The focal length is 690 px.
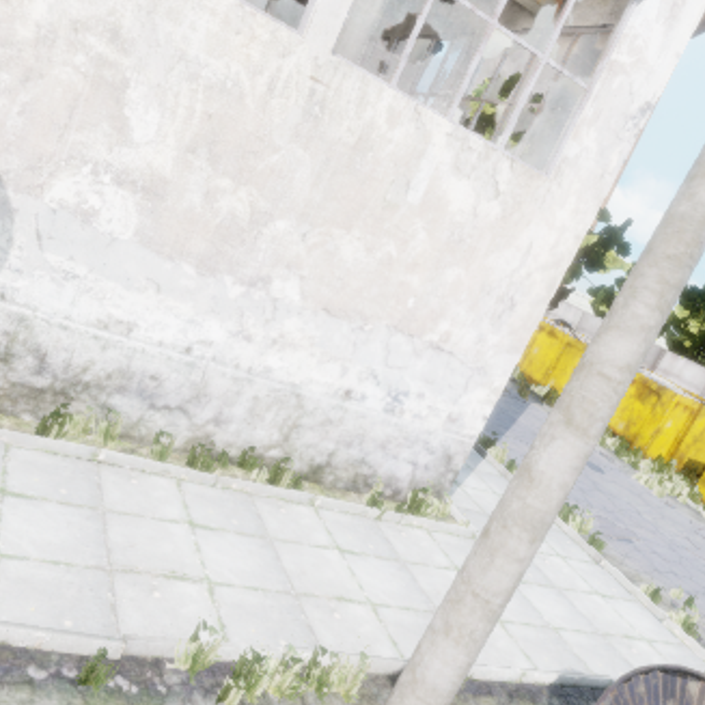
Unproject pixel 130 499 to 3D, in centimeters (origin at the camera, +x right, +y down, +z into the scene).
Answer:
(-251, 166, 766)

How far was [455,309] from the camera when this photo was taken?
10.1 metres

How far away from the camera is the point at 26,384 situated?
814 centimetres

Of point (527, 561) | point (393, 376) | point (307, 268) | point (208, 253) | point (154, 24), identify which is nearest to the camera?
point (527, 561)

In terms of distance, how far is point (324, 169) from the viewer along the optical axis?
28.1 feet

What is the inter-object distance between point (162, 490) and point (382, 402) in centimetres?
351

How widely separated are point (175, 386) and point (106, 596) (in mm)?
3317

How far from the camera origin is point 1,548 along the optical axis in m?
5.99

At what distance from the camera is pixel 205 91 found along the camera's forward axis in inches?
304

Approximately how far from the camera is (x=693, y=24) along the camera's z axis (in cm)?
982

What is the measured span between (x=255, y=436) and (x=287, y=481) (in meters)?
0.79

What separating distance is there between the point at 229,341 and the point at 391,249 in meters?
2.49

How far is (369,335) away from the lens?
969cm

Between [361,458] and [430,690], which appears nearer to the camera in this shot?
[430,690]

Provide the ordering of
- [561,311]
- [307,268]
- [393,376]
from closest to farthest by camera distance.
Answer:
[307,268]
[393,376]
[561,311]

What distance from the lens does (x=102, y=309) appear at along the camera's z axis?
8.16m

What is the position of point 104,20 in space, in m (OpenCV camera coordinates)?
(-2.55, -3.39, 7.11)

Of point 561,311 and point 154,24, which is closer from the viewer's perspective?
point 154,24

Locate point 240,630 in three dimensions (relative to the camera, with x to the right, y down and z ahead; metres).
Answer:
(-1.06, 2.62, 6.39)

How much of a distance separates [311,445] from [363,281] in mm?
2513

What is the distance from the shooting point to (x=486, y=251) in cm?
990

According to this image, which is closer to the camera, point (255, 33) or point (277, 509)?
point (255, 33)

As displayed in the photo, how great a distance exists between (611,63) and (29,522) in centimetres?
922
